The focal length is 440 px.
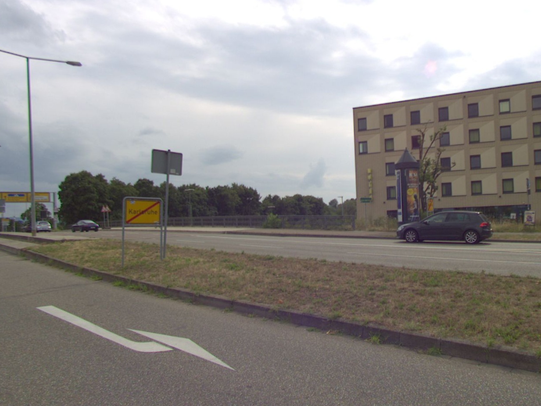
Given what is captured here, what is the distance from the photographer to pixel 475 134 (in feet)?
151

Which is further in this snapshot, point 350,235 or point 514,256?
point 350,235

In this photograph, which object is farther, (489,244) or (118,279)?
(489,244)

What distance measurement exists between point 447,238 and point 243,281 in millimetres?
13094

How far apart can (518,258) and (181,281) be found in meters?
9.00

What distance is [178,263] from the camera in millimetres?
11365

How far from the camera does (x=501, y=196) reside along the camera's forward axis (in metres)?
44.2

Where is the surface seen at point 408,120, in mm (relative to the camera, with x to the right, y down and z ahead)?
(15916, -9220, 49294)

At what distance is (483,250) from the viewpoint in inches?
589

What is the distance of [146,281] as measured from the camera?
9454 millimetres

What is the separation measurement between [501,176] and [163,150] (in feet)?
139

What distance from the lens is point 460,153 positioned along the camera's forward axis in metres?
46.4

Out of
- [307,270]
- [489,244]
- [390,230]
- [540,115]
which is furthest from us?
[540,115]

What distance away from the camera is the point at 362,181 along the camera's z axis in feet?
170

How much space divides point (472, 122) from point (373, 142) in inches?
440

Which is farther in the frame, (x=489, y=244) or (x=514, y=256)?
(x=489, y=244)

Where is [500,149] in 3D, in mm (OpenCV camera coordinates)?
(24405, -5465, 44431)

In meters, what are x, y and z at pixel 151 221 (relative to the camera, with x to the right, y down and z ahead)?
(-3.07, 0.48, 11.73)

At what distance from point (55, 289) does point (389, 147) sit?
45672 mm

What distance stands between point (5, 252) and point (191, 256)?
559 inches

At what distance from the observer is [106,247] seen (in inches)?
646

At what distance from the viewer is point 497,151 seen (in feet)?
146

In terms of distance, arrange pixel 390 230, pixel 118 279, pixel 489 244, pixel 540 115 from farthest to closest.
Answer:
pixel 540 115
pixel 390 230
pixel 489 244
pixel 118 279
